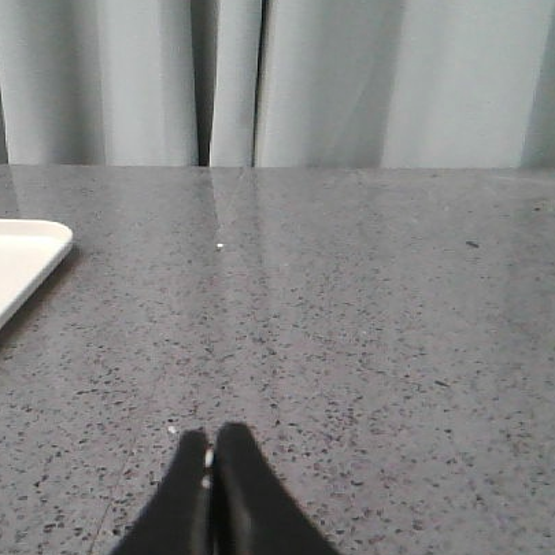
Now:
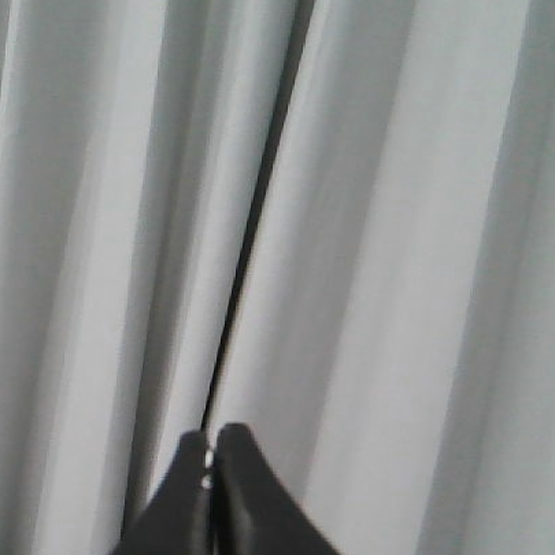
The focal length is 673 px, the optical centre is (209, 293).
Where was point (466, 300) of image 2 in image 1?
out of view
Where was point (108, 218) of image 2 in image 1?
out of view
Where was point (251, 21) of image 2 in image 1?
out of view
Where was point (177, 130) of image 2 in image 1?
out of view
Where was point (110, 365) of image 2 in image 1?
out of view
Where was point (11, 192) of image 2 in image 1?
out of view
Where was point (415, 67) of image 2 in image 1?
out of view
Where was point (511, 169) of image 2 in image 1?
out of view
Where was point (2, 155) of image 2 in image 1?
out of view
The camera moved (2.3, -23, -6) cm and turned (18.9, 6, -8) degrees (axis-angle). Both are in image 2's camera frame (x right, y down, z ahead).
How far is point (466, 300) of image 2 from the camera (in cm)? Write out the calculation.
Same point in image 1: out of view, so can't triangulate
Estimated depth ≈ 64.0 cm
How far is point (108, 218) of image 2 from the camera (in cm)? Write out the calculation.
Same point in image 1: out of view, so can't triangulate
Estimated depth ≈ 66.5 cm
